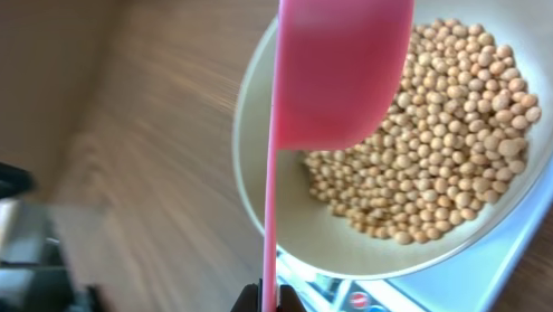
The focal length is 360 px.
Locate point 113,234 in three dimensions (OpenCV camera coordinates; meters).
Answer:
(-0.260, 0.125, 0.567)

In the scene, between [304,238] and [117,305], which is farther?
[117,305]

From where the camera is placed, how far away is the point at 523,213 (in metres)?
0.182

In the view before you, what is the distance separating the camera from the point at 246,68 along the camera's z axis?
1.358 feet

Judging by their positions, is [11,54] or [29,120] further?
[29,120]

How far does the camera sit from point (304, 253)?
18.1 cm

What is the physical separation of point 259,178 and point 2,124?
789mm

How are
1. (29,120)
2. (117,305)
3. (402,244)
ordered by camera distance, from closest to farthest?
(402,244) < (117,305) < (29,120)

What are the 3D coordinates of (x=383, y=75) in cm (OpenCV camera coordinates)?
(3.1, -2.3, 10.5)

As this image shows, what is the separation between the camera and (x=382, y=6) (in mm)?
99

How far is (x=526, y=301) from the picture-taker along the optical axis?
191 mm

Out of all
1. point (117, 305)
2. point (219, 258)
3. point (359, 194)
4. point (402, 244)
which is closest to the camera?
point (402, 244)

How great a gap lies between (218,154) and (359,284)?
0.231 m

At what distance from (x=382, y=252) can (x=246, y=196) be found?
0.080 meters

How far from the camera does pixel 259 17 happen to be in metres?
0.417

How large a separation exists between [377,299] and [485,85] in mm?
139

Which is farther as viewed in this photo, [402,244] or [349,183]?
[349,183]

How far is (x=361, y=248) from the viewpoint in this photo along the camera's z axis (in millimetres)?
191

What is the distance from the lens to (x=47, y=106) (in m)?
0.792

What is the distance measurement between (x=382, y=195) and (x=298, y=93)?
0.118m

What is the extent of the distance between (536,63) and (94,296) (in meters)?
0.619

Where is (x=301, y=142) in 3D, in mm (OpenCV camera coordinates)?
(8, -4, 117)

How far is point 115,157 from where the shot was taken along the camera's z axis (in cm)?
62.6
